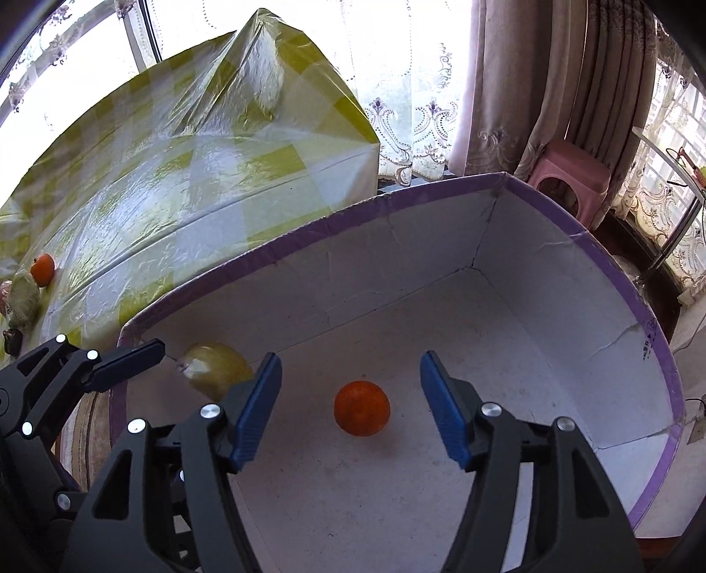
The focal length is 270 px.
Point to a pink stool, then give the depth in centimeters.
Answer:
(573, 181), 63.0 centimeters

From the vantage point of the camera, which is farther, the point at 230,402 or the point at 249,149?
the point at 249,149

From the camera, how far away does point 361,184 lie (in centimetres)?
18.1

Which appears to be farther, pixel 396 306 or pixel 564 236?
pixel 396 306

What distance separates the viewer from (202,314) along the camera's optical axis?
15.8 centimetres

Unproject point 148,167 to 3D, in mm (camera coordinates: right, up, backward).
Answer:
(-291, 176, -277)

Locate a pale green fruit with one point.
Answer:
[24,298]

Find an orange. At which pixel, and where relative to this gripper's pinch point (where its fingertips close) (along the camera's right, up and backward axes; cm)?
[362,408], offset (0.6, -4.0, -3.6)

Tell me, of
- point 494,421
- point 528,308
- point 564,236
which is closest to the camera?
point 494,421

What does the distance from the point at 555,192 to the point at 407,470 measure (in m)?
1.461

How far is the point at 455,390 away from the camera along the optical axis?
0.083 metres

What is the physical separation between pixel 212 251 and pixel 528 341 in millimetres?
272

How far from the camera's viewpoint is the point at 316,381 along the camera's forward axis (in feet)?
0.709

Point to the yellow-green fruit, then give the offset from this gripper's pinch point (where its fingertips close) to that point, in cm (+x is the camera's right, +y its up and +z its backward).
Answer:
[216,368], offset (-8.0, -0.9, -1.1)

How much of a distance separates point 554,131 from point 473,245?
86.0 centimetres

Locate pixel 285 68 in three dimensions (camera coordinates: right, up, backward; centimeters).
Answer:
(-6.8, 22.9, -20.5)

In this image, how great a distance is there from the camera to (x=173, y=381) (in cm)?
16.3

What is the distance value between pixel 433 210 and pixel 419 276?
0.244ft

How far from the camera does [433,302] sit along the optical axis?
249 millimetres

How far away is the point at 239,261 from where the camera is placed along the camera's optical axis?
0.148 metres

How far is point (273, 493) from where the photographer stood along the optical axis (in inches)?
6.48
